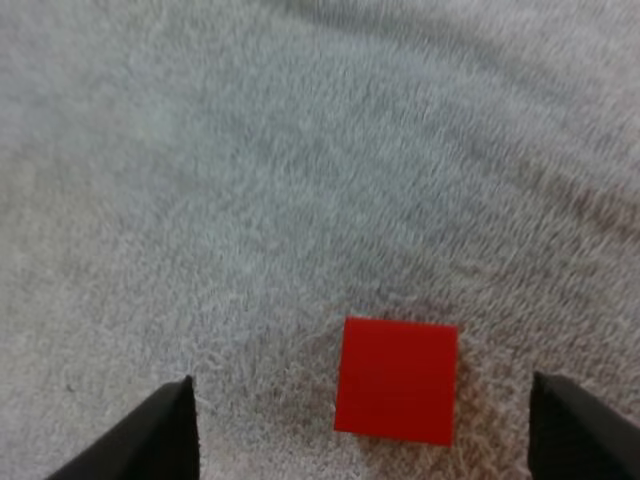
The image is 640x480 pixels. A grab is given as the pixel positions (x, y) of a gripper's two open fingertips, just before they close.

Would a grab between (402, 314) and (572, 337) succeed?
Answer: No

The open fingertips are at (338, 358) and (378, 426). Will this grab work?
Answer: No

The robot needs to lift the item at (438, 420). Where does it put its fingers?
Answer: [[322, 372], [486, 391]]

